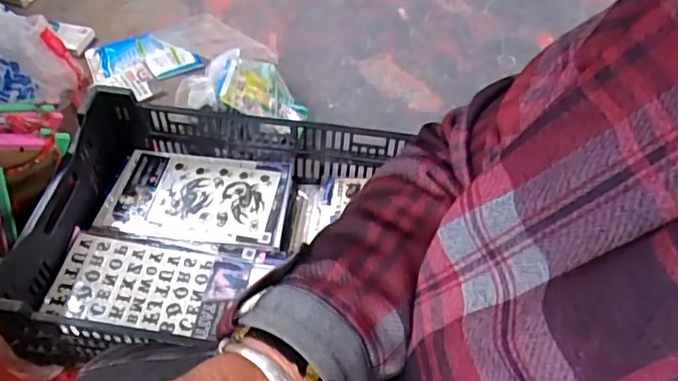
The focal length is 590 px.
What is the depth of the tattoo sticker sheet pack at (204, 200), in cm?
97.0
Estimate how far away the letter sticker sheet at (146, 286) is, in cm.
86.3
